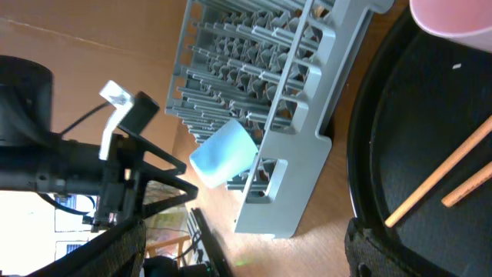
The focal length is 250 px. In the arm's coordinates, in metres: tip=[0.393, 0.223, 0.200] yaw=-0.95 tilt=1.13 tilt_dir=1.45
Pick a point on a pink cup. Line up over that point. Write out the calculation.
Pink cup: at (453, 19)
Where the gripper would land: (458, 212)
Gap right in the picture ≈ 0.043 m
Gap up in the picture ≈ 0.117 m
Picture right, in the arm's axes = (cos(yaw), sin(yaw)) = (cos(-0.95), sin(-0.95)) = (0.582, -0.813)
Picture up, in the arm's axes = (-sin(yaw), cos(yaw)) = (0.813, 0.582)
Move = gap right · picture right + gap up · picture up = 0.043 · (0.582, -0.813) + 0.117 · (0.813, 0.582) = (0.120, 0.033) m
New position = tip + move = (0.393, 0.223) + (0.120, 0.033) = (0.513, 0.256) m
Length of the move = √(0.120² + 0.033²) = 0.124 m
Lined up already (within 0.02 m)? 0.124 ≥ 0.02, so no
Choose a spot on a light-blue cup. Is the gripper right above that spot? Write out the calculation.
Light-blue cup: at (223, 158)
Where the gripper would land: (458, 212)
Gap right in the picture ≈ -0.214 m
Gap up in the picture ≈ 0.063 m
Picture right, in the arm's axes = (cos(yaw), sin(yaw)) = (cos(-0.95), sin(-0.95)) = (0.582, -0.813)
Picture up, in the arm's axes = (-sin(yaw), cos(yaw)) = (0.813, 0.582)
Move = gap right · picture right + gap up · picture up = -0.214 · (0.582, -0.813) + 0.063 · (0.813, 0.582) = (-0.073, 0.211) m
New position = tip + move = (0.393, 0.223) + (-0.073, 0.211) = (0.320, 0.434) m
Length of the move = √((-0.073)² + 0.211²) = 0.223 m
Lined up (within 0.02 m)? 0.223 ≥ 0.02, so no
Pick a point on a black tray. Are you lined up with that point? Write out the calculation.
Black tray: at (423, 107)
Where the gripper would land: (458, 212)
Gap right in the picture ≈ -0.011 m
Gap up in the picture ≈ 0.095 m
Picture right, in the arm's axes = (cos(yaw), sin(yaw)) = (cos(-0.95), sin(-0.95)) = (0.582, -0.813)
Picture up, in the arm's axes = (-sin(yaw), cos(yaw)) = (0.813, 0.582)
Move = gap right · picture right + gap up · picture up = -0.011 · (0.582, -0.813) + 0.095 · (0.813, 0.582) = (0.071, 0.064) m
New position = tip + move = (0.393, 0.223) + (0.071, 0.064) = (0.464, 0.287) m
Length of the move = √(0.071² + 0.064²) = 0.096 m
Lined up (within 0.02 m)? 0.096 ≥ 0.02, so no
